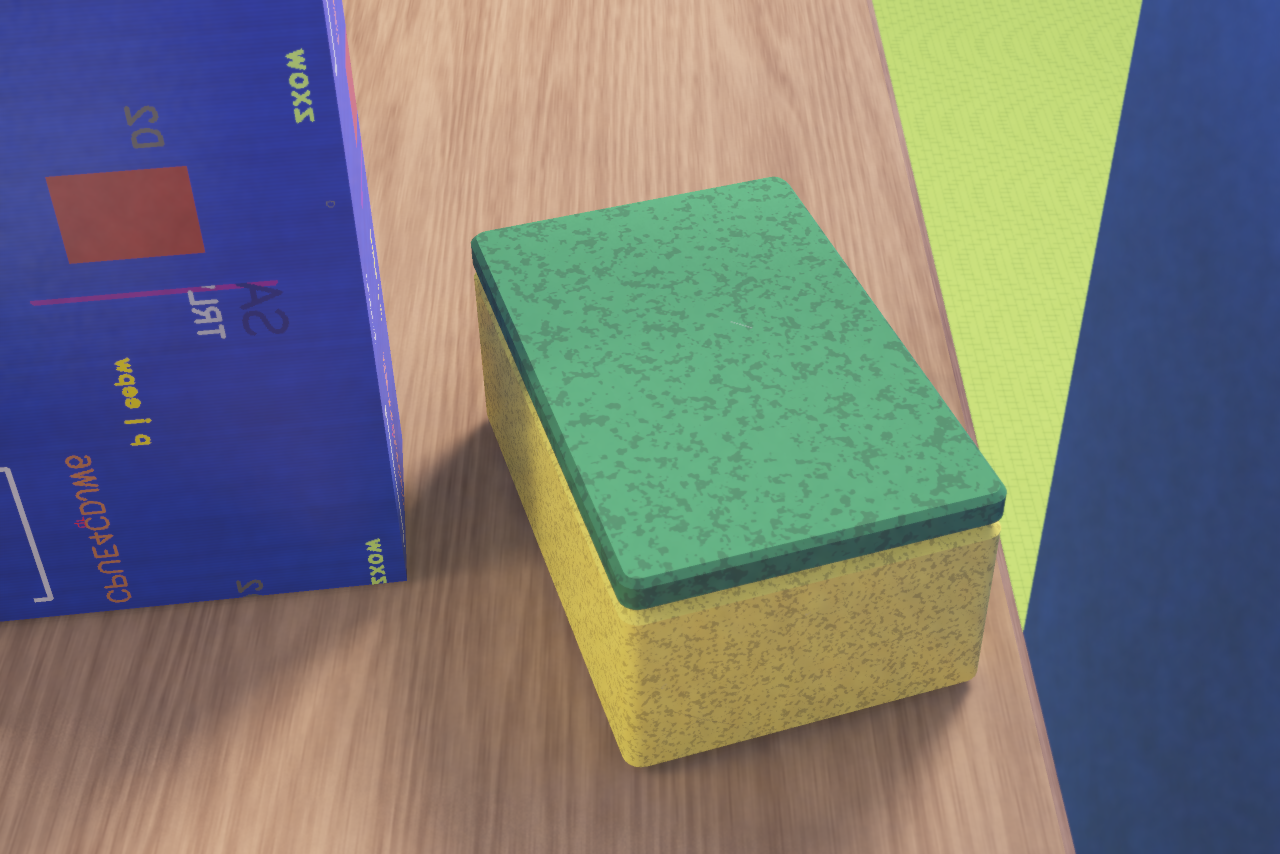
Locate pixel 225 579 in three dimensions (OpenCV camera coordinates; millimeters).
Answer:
(-67, 25, 281)

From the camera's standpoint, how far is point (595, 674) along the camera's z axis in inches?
10.39

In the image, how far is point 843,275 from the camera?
282 mm

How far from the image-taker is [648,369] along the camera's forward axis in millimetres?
264

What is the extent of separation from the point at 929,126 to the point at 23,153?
204.1 cm

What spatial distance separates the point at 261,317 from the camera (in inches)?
9.79

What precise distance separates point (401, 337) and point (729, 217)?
7.7 cm

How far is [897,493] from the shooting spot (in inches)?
9.55

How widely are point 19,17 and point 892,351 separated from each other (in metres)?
0.133

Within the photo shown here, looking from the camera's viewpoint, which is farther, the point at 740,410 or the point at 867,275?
the point at 867,275

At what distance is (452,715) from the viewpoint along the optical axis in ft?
0.872

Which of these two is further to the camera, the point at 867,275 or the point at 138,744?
the point at 867,275

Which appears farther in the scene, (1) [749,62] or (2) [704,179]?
(1) [749,62]

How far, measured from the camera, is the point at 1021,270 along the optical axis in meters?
1.951

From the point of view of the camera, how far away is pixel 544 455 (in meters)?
0.266

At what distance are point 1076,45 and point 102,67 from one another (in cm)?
227.0

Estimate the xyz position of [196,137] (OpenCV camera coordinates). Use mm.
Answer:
(-58, -38, 229)
